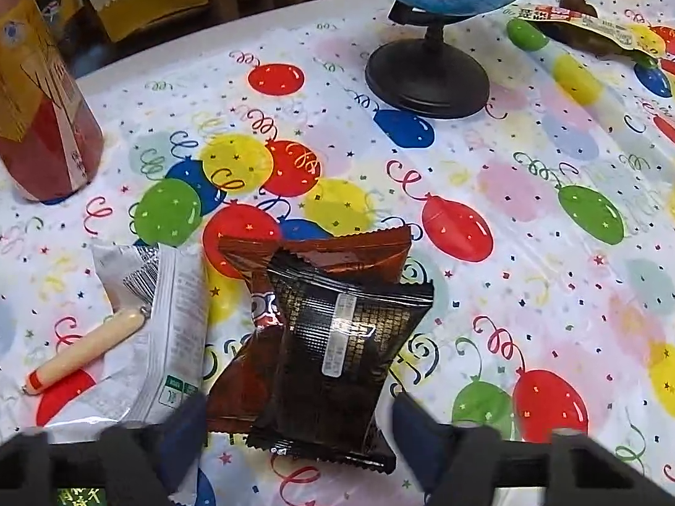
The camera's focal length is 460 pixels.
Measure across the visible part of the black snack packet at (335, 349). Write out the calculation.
True size ≈ 6.3 cm
Opposite edges: (311, 458), (351, 281)
Size in the image = √((351 − 311)² + (458 − 281)²) = 181 px
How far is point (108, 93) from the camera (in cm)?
34.0
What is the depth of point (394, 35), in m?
0.35
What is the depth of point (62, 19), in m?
1.40
